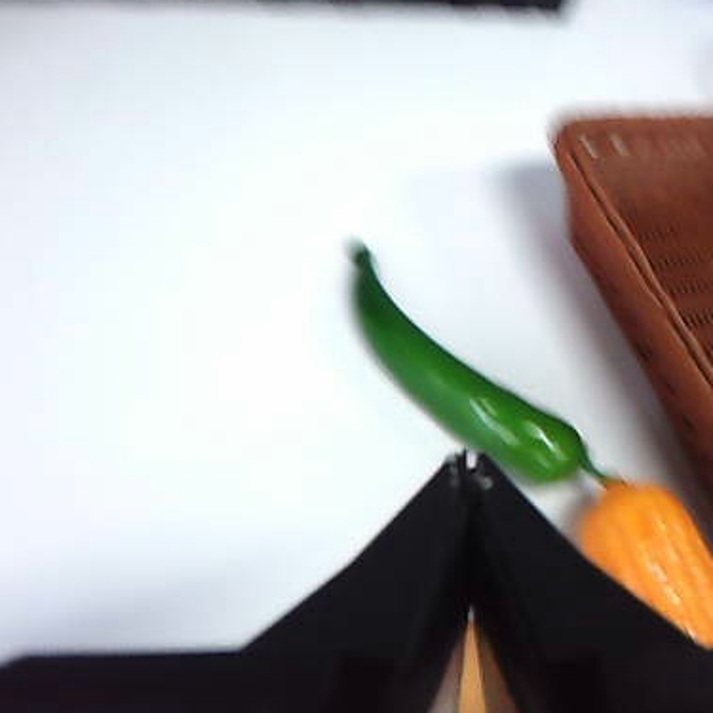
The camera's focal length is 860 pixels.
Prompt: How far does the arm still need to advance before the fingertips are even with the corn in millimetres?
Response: 164 mm.

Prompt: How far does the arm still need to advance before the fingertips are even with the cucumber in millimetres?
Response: 240 mm.

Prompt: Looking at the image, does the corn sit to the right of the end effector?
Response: Yes.

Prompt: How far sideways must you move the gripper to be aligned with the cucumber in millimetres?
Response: Left by 5 mm.

